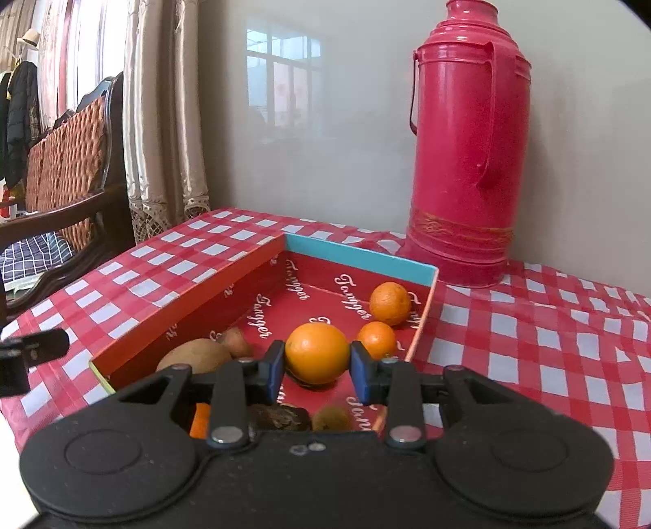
Find the distance between the orange at (x=316, y=353) and the camera. In mm, please. It's about 121 mm away.
Estimate the distance between the camera and pixel (x=425, y=135). In mm, please. The depth is 313 mm.
From the viewpoint of this shot, is pixel (x=417, y=489) under 86 mm away? True or false? True.
